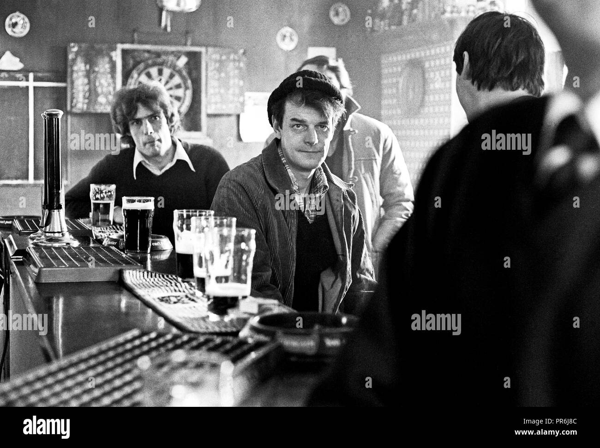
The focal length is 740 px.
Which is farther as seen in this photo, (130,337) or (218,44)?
(218,44)

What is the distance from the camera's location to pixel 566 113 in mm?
620

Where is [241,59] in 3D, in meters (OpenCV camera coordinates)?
(-0.38, -1.08, 4.85)

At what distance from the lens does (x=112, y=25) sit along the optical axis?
4.52m

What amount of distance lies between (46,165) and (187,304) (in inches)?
26.3

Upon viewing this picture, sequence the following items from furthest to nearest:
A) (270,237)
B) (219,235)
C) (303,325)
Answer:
1. (270,237)
2. (219,235)
3. (303,325)

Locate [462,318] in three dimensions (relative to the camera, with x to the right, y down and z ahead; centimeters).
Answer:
(13, 8, 61)

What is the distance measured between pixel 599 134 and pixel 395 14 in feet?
14.5

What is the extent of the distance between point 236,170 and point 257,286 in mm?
326

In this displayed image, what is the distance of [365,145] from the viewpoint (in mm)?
2496

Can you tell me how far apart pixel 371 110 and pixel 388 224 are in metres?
2.30

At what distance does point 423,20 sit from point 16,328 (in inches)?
144

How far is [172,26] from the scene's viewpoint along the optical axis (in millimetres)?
4488

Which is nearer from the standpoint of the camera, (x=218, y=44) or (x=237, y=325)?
(x=237, y=325)

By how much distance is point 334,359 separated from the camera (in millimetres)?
697

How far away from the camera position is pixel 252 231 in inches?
44.4

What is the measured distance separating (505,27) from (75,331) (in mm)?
1195

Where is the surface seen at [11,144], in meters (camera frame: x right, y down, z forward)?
(-1.65, -0.45, 4.22)

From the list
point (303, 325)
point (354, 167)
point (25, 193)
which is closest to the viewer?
point (303, 325)

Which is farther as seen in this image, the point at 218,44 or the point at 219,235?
the point at 218,44

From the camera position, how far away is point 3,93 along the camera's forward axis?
4191 mm

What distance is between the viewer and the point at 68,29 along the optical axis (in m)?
4.41

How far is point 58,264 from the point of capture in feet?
4.42
